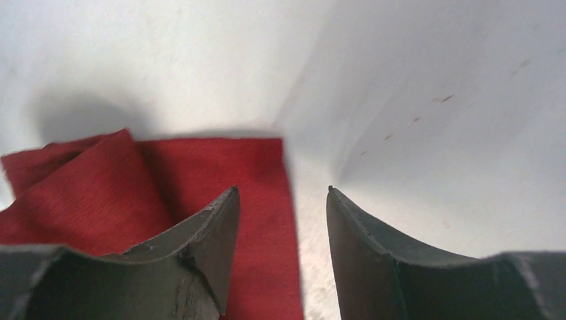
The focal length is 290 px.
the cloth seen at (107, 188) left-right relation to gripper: left
